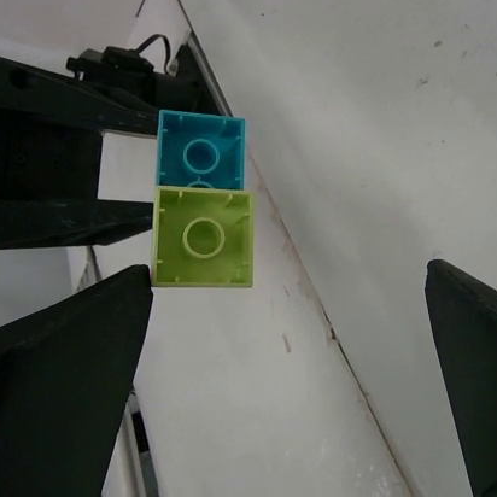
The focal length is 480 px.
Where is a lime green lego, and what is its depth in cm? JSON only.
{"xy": [202, 226], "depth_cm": 15.7}
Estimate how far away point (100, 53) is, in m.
0.52
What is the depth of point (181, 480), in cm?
55.7
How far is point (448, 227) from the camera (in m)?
0.31
